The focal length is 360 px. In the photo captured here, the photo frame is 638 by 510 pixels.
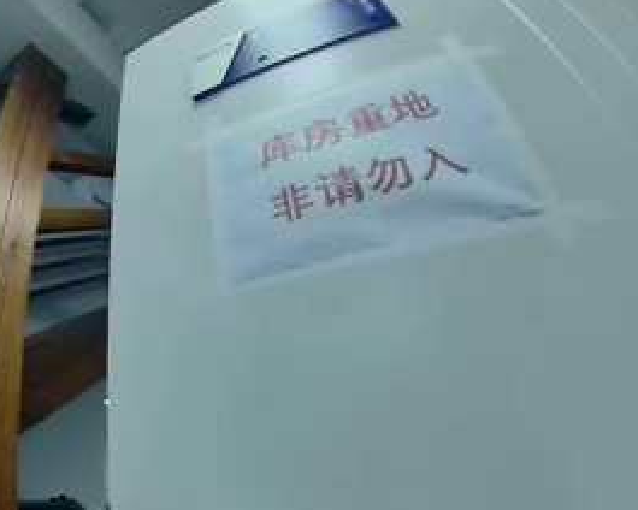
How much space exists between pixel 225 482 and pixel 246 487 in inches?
0.80

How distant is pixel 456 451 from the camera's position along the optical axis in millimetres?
239

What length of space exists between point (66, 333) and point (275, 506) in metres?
0.795

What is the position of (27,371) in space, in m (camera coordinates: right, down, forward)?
(-0.629, 0.223, 0.598)

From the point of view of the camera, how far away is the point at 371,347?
0.287 m

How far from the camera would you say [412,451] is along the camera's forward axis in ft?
0.802

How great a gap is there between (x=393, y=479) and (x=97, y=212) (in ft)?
3.266

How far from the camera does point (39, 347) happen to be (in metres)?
0.656

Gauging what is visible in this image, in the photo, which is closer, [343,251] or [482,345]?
[482,345]

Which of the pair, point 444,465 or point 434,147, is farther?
point 434,147

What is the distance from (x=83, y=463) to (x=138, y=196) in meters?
2.246

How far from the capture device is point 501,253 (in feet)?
0.997

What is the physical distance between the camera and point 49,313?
6.695ft

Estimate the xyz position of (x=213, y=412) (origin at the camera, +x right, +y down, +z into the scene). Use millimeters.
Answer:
(-87, 134, 284)

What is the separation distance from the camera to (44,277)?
2.102 metres

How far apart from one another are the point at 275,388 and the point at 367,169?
22.0cm

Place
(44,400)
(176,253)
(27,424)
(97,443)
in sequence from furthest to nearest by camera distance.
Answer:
(97,443), (44,400), (27,424), (176,253)

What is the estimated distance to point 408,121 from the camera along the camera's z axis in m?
0.387

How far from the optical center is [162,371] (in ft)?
1.029

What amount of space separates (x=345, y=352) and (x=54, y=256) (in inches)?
109.29

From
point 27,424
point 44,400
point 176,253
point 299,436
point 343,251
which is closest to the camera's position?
point 299,436

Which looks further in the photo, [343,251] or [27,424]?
[27,424]

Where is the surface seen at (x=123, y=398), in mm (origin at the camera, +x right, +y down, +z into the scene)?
(-193, 138, 309)
